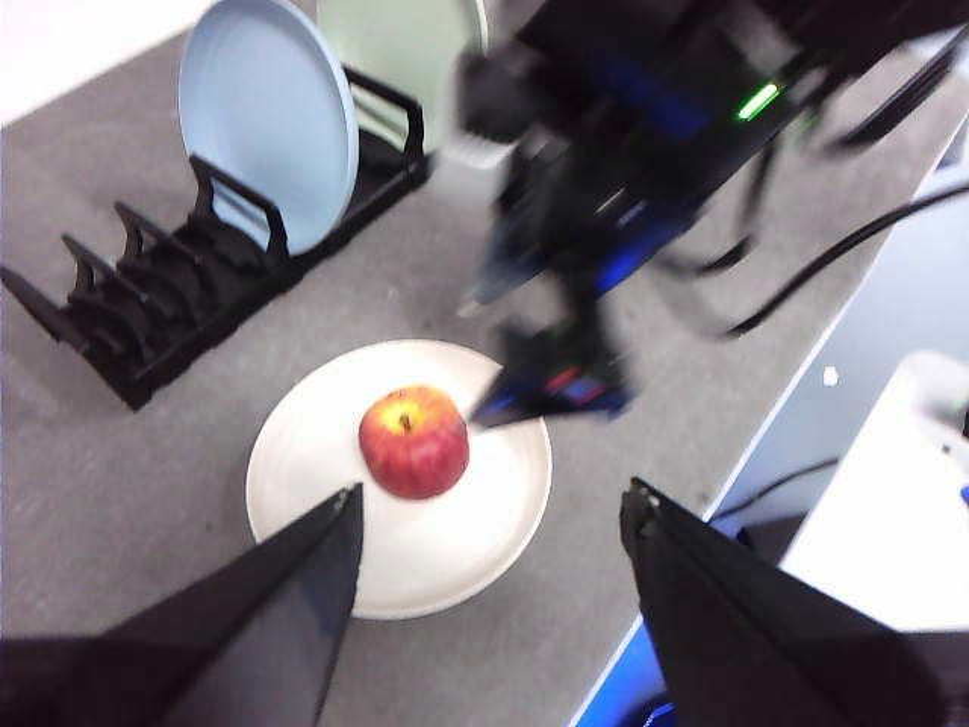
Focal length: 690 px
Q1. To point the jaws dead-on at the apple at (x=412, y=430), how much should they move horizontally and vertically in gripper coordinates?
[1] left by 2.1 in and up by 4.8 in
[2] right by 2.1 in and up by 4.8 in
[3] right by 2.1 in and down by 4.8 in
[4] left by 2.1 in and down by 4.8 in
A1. 4

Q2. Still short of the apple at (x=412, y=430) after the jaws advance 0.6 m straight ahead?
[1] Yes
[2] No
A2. 2

